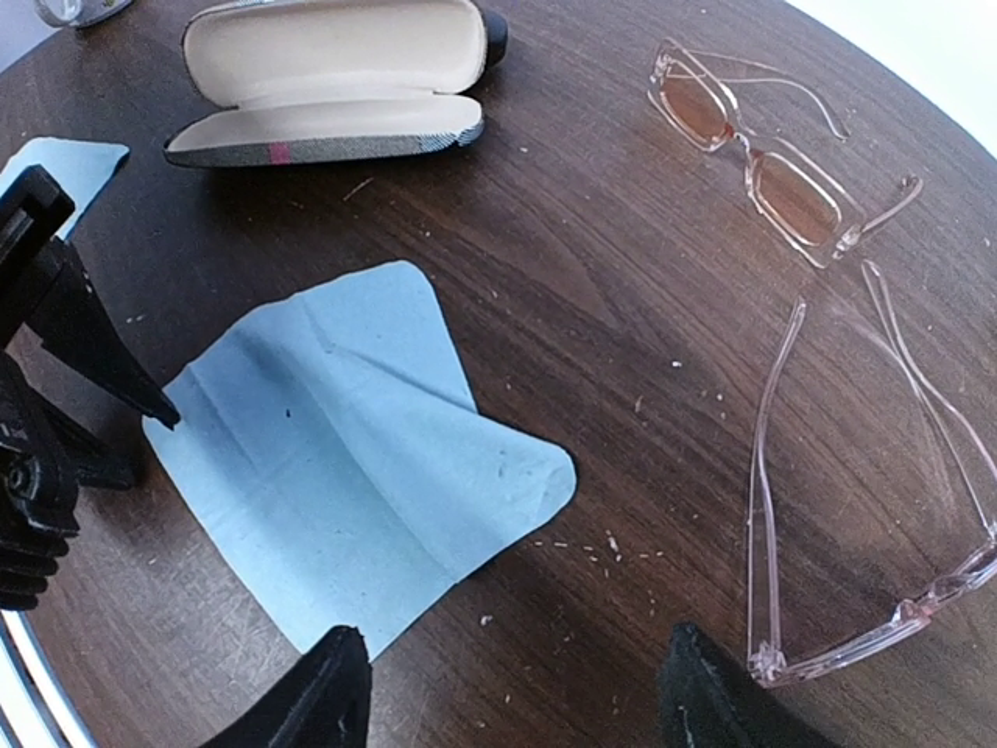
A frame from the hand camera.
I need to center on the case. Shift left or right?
left

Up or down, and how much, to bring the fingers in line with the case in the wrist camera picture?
up: 13.2 cm

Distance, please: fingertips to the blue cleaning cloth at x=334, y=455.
11.1 cm

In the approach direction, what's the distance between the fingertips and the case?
20.9 cm

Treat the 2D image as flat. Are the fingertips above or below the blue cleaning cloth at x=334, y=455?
below

